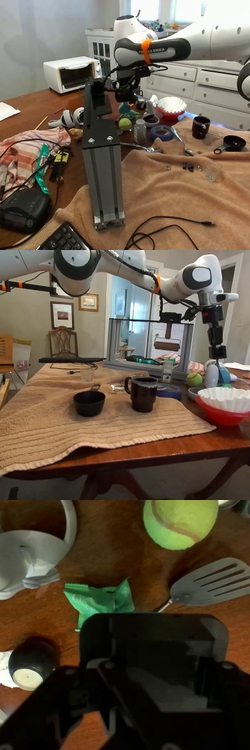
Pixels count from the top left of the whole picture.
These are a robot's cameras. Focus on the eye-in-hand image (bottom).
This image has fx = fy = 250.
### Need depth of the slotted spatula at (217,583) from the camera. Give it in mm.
275

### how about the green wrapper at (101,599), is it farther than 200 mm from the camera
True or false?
true

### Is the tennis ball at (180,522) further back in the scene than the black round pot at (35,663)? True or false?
false

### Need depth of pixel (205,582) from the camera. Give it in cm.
27.6

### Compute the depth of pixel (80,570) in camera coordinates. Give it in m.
0.302

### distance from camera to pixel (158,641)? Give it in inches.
5.4

